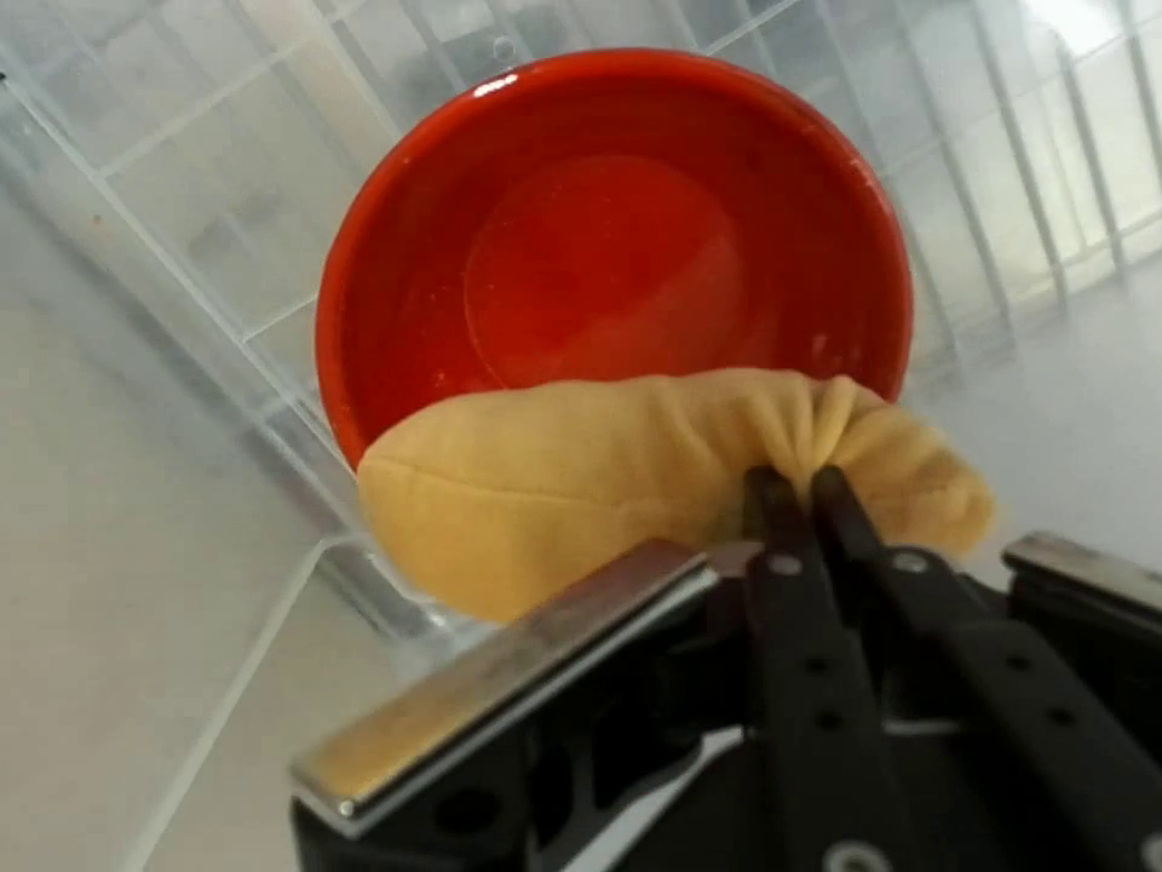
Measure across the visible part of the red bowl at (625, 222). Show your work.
Actual size ≈ 14.1 cm
Opposite edges: (324, 278), (889, 205)
Apparent size = √((889 − 324)² + (278 − 205)²) = 570 px
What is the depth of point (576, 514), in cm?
16.6
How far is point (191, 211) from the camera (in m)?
0.269
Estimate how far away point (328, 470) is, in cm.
31.7
